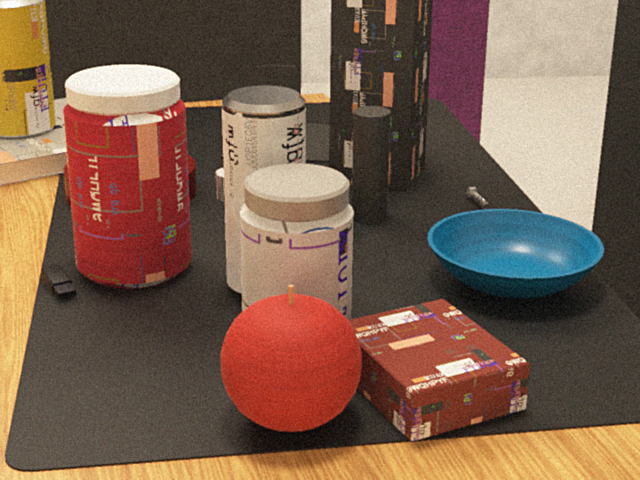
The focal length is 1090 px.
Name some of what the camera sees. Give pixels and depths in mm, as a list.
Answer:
- cylinder [370,164]: 825 mm
- bowl [515,251]: 784 mm

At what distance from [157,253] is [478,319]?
8.51 inches

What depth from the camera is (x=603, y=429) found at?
58.7cm

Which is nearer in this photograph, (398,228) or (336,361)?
(336,361)

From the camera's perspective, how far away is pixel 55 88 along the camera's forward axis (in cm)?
124.8

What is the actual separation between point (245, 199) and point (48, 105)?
0.40m

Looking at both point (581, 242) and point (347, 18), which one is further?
point (347, 18)

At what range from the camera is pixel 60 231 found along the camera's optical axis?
2.715 feet

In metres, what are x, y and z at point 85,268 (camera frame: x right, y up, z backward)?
(-0.159, -0.019, -0.738)

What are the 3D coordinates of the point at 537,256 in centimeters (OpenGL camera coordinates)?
(15.5, -1.2, -77.7)

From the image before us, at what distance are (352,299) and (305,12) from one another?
10.954ft

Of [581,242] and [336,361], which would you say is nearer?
[336,361]

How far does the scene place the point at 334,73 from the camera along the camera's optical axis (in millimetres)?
890

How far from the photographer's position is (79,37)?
1233 millimetres

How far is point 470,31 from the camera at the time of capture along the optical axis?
196.3 centimetres

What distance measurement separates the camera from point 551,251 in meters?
0.77

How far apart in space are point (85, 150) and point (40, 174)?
0.25 m

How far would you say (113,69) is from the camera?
28.95 inches
